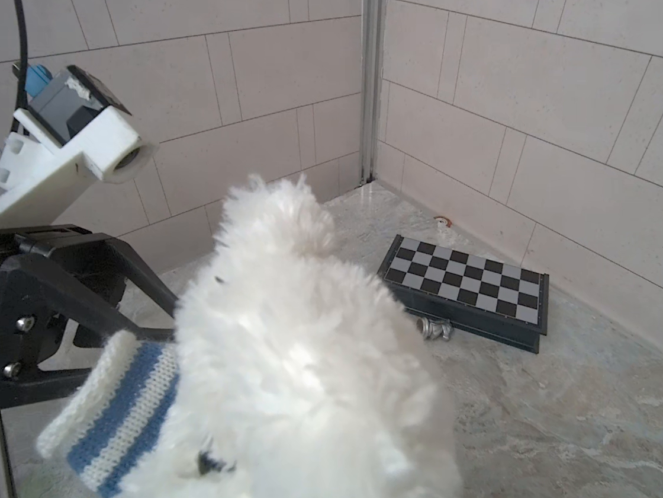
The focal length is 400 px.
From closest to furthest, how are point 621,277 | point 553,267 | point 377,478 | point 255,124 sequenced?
1. point 377,478
2. point 621,277
3. point 553,267
4. point 255,124

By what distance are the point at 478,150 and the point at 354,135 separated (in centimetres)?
28.8

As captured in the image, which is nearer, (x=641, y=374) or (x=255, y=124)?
(x=641, y=374)

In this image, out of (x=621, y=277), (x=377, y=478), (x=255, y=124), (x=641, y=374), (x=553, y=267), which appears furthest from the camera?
(x=255, y=124)

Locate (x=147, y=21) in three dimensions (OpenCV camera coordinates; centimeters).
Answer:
(-25.2, -29.3, 58.2)

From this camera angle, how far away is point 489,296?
56.3cm

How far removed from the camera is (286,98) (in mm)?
754

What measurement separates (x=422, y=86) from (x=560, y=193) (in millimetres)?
310

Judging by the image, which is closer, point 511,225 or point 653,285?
point 653,285

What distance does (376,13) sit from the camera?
751 millimetres

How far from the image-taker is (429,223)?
77.0 centimetres

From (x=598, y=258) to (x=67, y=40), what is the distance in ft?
2.58

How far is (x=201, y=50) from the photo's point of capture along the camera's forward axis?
63.8cm

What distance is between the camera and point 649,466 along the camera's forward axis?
1.363ft

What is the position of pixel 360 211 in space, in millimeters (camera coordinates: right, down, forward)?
(60, -66, 804)

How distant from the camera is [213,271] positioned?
98 millimetres

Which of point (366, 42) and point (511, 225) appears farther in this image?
point (366, 42)

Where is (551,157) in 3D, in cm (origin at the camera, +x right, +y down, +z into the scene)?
(33.7, -12.8, 59.3)

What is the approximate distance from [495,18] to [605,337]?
0.47m

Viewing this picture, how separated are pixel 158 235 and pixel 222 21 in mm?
341

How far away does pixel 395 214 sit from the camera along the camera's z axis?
794 millimetres

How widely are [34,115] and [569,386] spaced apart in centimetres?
58.3

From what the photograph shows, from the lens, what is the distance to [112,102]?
0.707ft
